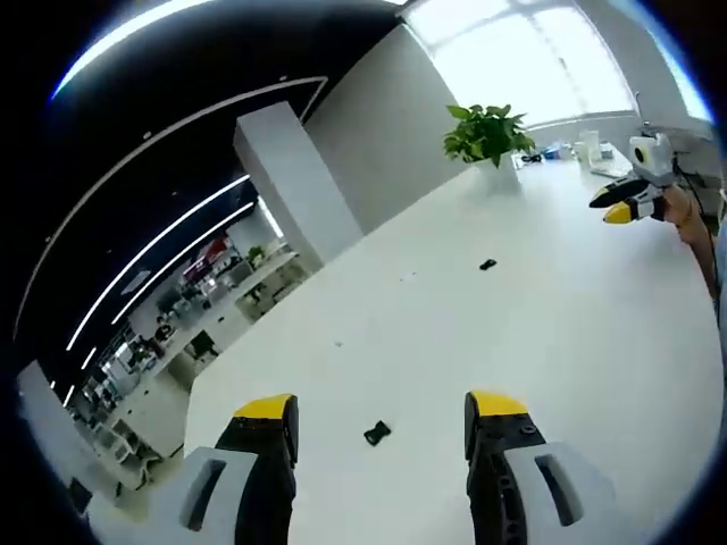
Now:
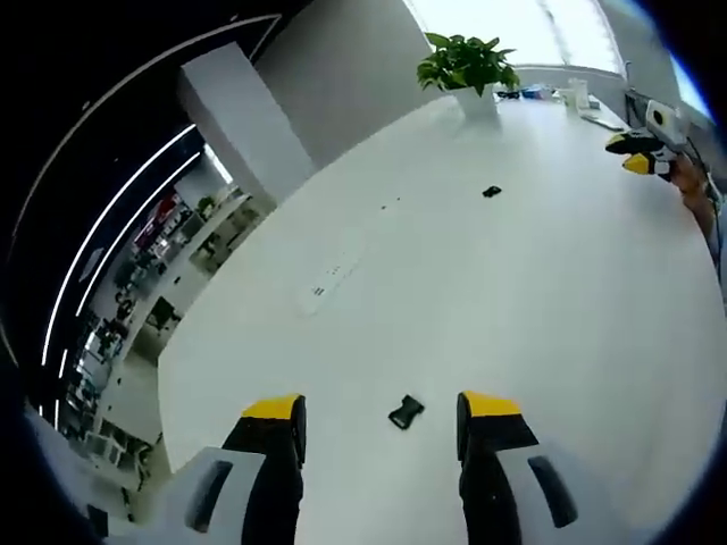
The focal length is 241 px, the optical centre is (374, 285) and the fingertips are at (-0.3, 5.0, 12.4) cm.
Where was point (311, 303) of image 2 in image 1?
[332, 352]
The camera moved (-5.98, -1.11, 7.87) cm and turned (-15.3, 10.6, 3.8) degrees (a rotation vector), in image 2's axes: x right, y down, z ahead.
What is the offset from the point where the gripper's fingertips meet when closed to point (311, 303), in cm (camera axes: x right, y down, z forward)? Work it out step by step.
In image 1: (332, 352)
Lens distortion: small
Corrected for the turn = (332, 352) rotated by (15.3, -10.6, -3.8) degrees = (289, 292)
Shift in x = 289 - 311 = -22 px
Pixels from centre = 289 - 374 = -85 px
Depth = (focal length × move right - pixels from centre × move ahead) / shift = (241 × (-5.98) - (-85) × 7.87) / (-22) = (-1441.18 - (-668.95)) / (-22) = -772.23 / (-22) = 35.1 cm
Right of the camera ≈ -9.3 cm
Down from the camera ≈ 2.8 cm
Offset = (right, down, depth) - fingertips = (-9.3, 2.8, 35.1) - (-0.3, 5.0, 12.4) = (-9.0, -2.2, 22.7) cm
Between the fingers? no
